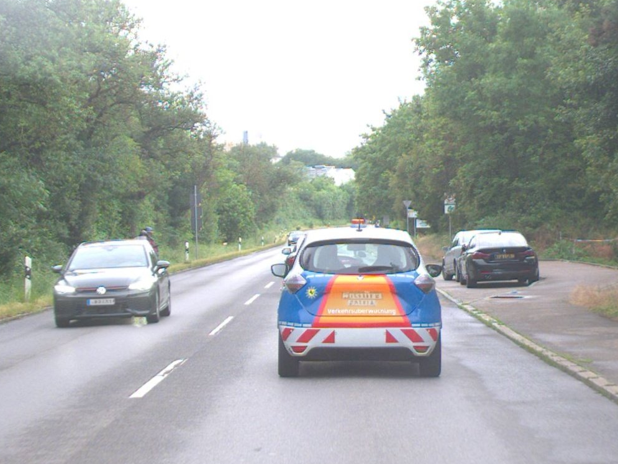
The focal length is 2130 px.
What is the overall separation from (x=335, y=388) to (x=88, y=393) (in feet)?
7.79

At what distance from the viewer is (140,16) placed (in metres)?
66.2

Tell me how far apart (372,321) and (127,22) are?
44707 millimetres

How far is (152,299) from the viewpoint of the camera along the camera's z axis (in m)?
36.9

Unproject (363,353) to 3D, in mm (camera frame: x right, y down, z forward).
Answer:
(538, 1190, 20943)

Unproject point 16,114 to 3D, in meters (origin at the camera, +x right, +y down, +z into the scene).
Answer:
(-7.57, -3.01, 55.29)

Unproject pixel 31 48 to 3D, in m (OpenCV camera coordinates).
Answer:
(-7.45, -4.90, 57.45)

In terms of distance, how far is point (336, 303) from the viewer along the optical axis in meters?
20.8

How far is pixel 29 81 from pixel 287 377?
105 ft

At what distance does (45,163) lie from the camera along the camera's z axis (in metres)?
56.5

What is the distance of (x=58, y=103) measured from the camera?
190ft

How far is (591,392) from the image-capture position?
2007 cm

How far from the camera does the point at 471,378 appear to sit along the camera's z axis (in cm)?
2182

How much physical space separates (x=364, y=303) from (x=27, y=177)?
33.8 meters

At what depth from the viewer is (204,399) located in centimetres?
1890

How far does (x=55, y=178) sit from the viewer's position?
5431 centimetres

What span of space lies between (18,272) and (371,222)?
111 feet
